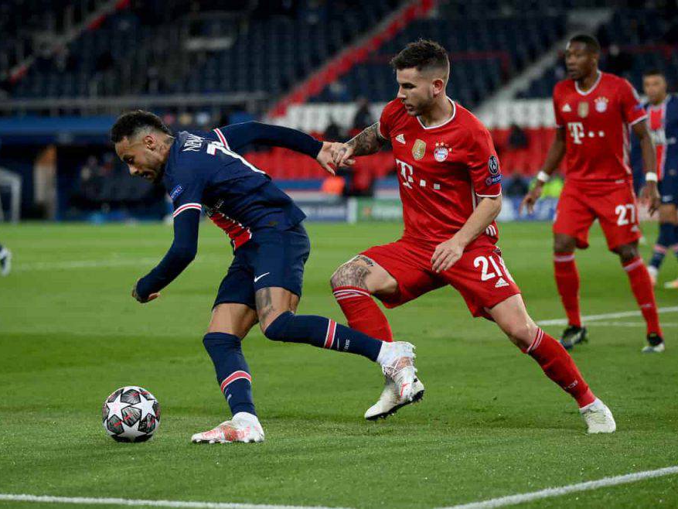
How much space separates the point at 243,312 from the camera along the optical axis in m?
13.5

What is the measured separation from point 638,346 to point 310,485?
11.4 meters

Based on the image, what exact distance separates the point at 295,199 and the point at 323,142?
5758 centimetres

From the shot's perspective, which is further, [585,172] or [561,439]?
[585,172]

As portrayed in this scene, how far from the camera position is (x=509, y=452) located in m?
11.8

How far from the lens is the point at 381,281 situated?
1431 cm

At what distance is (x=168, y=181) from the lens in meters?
12.7

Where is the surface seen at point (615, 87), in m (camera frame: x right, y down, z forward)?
(2.22, -1.34, 20.55)

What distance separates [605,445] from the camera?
1234 cm

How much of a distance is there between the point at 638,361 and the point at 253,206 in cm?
689

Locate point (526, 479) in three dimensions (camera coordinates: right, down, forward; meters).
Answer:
(0.77, 0.92, 10.50)

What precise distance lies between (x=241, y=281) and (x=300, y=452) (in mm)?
1716

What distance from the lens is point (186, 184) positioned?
41.3 ft

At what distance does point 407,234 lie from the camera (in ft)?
48.3

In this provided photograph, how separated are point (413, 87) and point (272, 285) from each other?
1.41 m

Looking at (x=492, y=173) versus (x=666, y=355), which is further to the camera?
(x=666, y=355)

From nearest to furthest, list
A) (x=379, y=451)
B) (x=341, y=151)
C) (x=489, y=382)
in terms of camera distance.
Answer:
(x=379, y=451)
(x=341, y=151)
(x=489, y=382)

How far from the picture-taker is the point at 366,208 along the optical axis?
232 ft

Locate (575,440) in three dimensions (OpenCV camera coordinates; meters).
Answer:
(1.18, 0.93, 12.76)

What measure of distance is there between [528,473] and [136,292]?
9.84 feet

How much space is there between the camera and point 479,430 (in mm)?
13983

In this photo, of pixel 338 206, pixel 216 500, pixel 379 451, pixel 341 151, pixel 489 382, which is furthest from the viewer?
pixel 338 206

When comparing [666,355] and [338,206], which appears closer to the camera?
[666,355]
